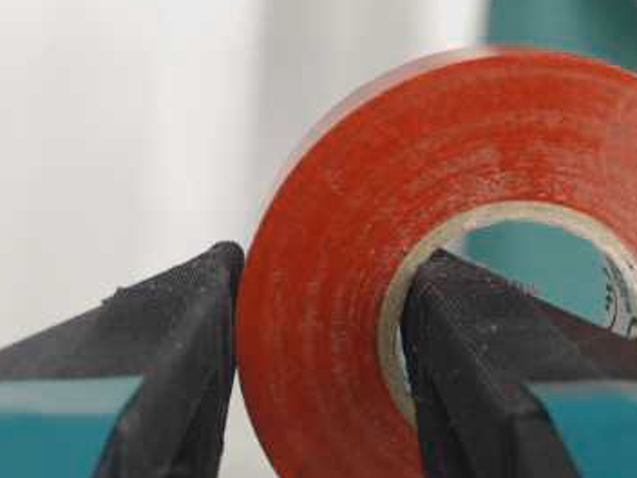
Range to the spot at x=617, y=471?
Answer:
The image puts the spot at x=617, y=471 at a depth of 80 millimetres.
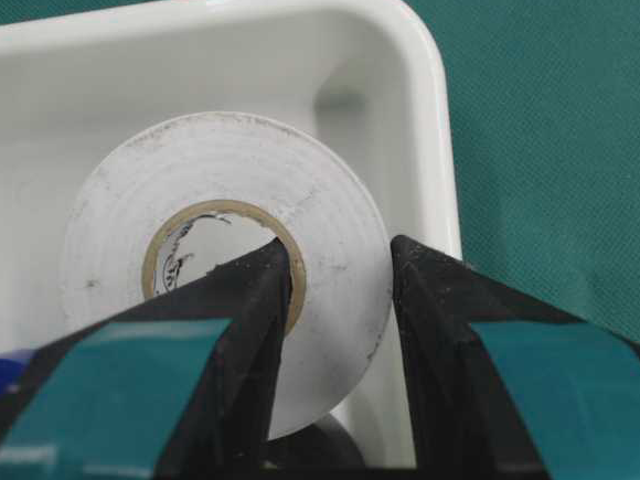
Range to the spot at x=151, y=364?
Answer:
The image puts the spot at x=151, y=364 at a depth of 83 millimetres.
